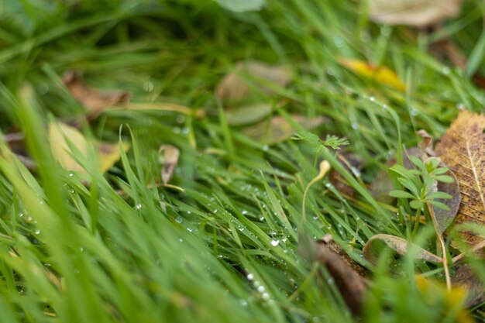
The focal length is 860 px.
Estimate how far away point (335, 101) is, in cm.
49.0
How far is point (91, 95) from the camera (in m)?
0.53
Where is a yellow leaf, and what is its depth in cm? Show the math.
Location: (80, 146)
Edges: (49, 138), (117, 160)
Span in pixels = √((117 - 49)² + (160 - 138)²) = 71 px
Physical span ≈ 3.9 cm
Distance = focal length · physical span / span in pixels = 860 · 3.9 / 71 = 47.2 cm
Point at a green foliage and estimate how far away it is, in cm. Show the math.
Location: (421, 183)
Edges: (390, 170), (451, 196)
Span in pixels = √((451 - 390)² + (196 - 170)²) = 66 px
Physical span ≈ 3.0 cm
Distance = focal length · physical span / span in pixels = 860 · 3.0 / 66 = 39.1 cm
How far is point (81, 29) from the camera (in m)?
0.56
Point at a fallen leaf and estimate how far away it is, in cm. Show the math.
Location: (280, 128)
Edges: (245, 135), (325, 119)
Span in pixels = √((325 - 245)² + (135 - 119)²) = 82 px
Physical span ≈ 4.5 cm
Distance = focal length · physical span / span in pixels = 860 · 4.5 / 82 = 47.2 cm
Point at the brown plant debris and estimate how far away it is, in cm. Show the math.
Location: (92, 94)
Edges: (62, 80), (125, 102)
Span in pixels = √((125 - 62)² + (102 - 80)²) = 67 px
Physical span ≈ 4.1 cm
Distance = focal length · physical span / span in pixels = 860 · 4.1 / 67 = 52.6 cm
